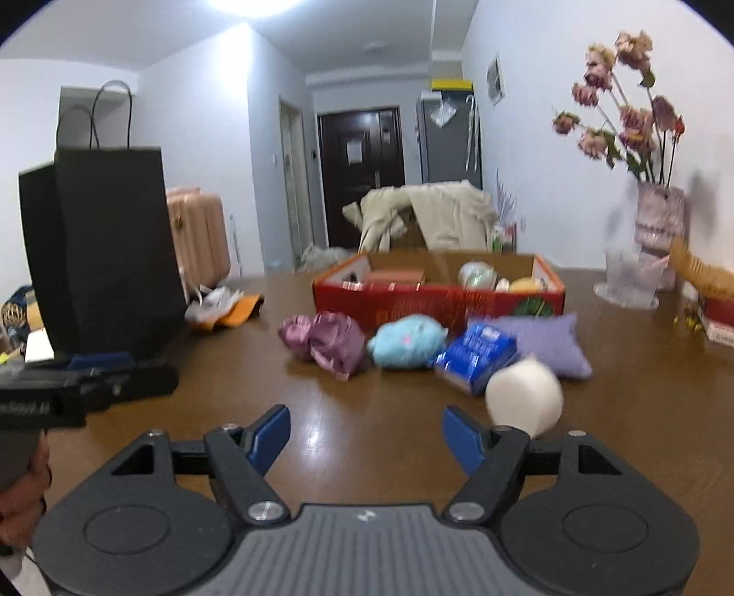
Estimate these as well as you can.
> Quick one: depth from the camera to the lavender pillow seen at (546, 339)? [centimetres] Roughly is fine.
33 cm
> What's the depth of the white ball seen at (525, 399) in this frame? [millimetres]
237 mm
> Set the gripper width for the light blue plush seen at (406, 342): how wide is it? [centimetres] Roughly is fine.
9 cm
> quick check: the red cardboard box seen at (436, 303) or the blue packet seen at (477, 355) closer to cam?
the blue packet
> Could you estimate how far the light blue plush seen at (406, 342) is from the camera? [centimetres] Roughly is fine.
36 cm
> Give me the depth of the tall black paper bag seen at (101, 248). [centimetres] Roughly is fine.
34 cm
